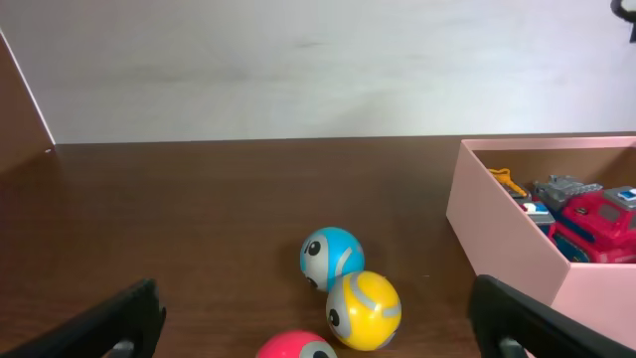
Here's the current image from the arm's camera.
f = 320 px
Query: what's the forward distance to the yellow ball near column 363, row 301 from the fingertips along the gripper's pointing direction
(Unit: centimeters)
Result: around 9.9 centimeters
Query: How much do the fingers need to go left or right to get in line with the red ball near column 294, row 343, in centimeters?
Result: left by 1.5 centimeters
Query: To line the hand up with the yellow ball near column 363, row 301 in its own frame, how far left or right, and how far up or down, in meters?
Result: right by 0.032 meters / down by 0.109 meters
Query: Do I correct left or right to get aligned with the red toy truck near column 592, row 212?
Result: right
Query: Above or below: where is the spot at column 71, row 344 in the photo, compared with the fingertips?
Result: below
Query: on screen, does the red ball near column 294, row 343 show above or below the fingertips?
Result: below
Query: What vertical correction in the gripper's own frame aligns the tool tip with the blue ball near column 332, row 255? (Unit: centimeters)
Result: down by 10.7 centimeters
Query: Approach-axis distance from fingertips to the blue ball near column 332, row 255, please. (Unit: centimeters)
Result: around 15.0 centimeters
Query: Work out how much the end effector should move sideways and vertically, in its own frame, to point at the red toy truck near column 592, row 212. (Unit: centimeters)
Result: right by 25.1 centimeters / down by 8.3 centimeters
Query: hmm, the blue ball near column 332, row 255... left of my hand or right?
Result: right
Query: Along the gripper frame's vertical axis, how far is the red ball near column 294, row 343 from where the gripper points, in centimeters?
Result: down by 11.1 centimeters
